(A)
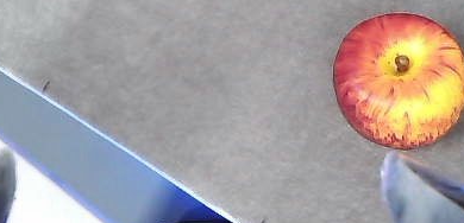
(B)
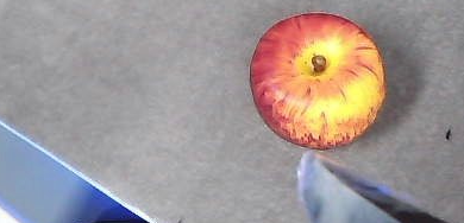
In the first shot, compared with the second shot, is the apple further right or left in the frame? Right.
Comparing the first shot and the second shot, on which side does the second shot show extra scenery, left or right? Right.
